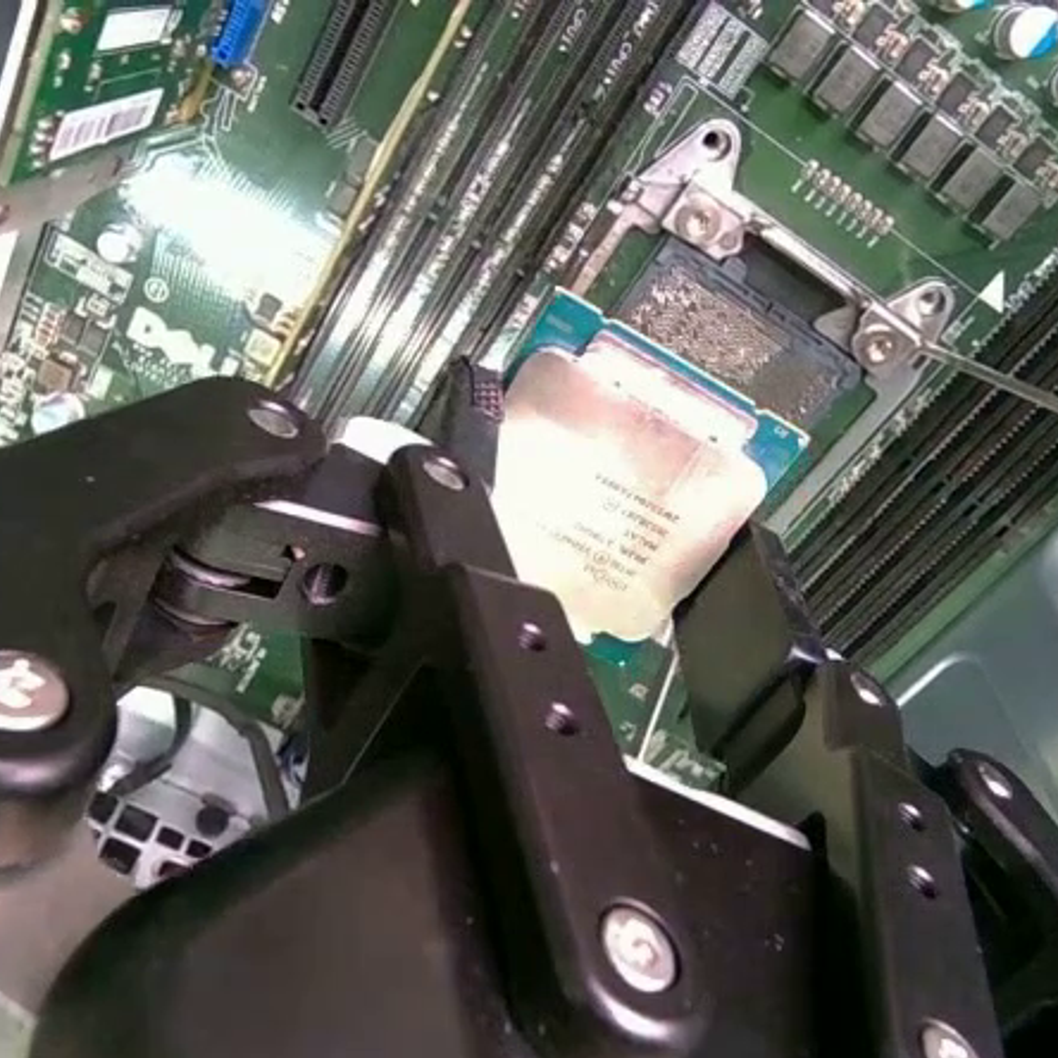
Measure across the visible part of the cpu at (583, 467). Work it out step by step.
Real size ≈ 4.2 cm
Opposite edges: (503, 418), (720, 552)
Size in the image = √((720 - 503)² + (552 - 418)²) = 255 px
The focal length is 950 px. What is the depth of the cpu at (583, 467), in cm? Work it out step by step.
Depth = focal length · real size / size in the image = 950 · 4.2 / 255 = 15.6 cm
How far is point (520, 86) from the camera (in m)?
0.177
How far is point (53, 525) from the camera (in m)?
0.078
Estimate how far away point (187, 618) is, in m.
0.104
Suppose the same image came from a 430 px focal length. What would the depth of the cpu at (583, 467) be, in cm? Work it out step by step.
Depth = focal length · real size / size in the image = 430 · 4.2 / 255 = 7.1 cm
